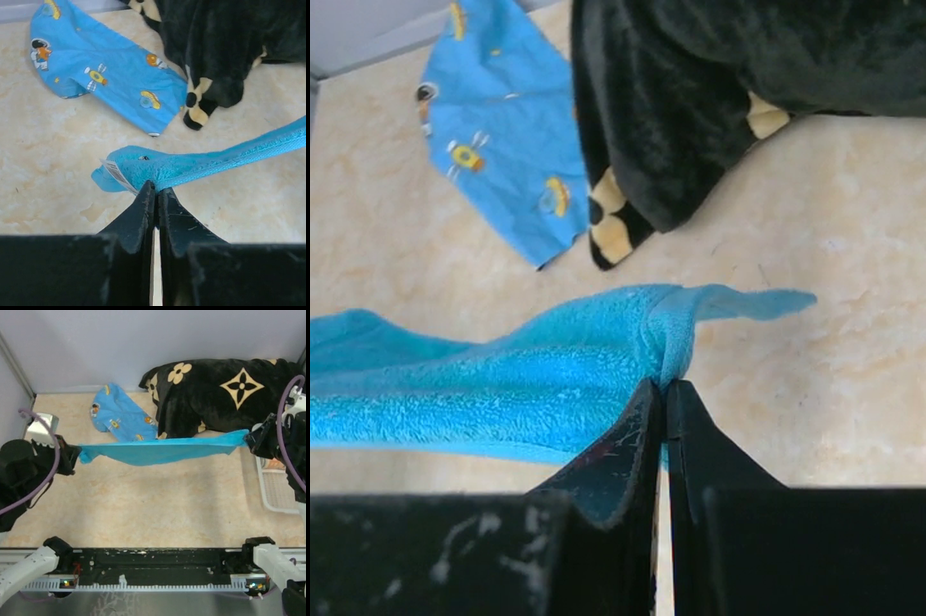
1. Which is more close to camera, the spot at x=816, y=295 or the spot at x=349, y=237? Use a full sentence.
From the camera's viewpoint, the closer of the spot at x=816, y=295 and the spot at x=349, y=237 is the spot at x=816, y=295.
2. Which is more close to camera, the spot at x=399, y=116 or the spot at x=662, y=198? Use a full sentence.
From the camera's viewpoint, the closer of the spot at x=399, y=116 and the spot at x=662, y=198 is the spot at x=662, y=198.
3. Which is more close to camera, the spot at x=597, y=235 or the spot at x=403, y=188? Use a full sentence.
From the camera's viewpoint, the closer of the spot at x=597, y=235 and the spot at x=403, y=188 is the spot at x=597, y=235.
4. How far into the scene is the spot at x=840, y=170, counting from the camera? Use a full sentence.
The camera is separated from the spot at x=840, y=170 by 47.8 cm.
